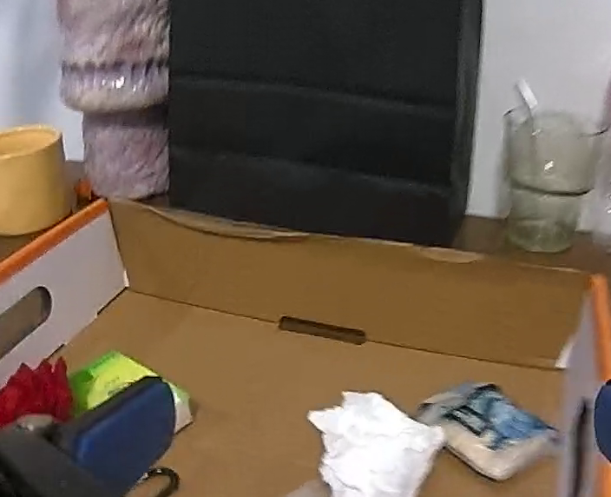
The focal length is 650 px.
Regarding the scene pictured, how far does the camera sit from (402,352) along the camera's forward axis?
1.318ft

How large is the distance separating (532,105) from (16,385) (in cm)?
47.2

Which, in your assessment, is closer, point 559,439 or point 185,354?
point 559,439

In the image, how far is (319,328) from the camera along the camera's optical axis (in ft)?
1.37

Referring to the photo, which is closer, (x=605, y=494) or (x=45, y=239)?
(x=605, y=494)

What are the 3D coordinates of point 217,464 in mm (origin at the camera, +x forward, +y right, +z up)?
(319, -47, -111)

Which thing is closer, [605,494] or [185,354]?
[605,494]

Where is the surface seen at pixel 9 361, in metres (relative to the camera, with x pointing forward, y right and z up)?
(0.359, -0.180, -0.068)

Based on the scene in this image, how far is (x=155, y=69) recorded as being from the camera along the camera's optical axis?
1.883 ft

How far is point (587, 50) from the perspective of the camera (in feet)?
1.67

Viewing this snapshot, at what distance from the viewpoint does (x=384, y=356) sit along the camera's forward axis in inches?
15.67

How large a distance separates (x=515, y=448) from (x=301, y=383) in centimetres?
13.2

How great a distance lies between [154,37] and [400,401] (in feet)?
1.29

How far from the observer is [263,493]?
30.2 cm

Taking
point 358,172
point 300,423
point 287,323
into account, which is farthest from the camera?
point 358,172

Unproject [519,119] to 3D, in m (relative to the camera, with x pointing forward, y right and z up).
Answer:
(0.529, 0.184, 0.112)

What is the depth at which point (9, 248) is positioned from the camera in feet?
1.78

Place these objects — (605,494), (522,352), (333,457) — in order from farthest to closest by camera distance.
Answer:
(522,352), (333,457), (605,494)

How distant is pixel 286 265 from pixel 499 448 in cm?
17.7

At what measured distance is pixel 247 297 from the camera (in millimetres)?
433

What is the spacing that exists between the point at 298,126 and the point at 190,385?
0.770ft

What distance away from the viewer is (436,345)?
1.301ft

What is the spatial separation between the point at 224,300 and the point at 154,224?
71 millimetres
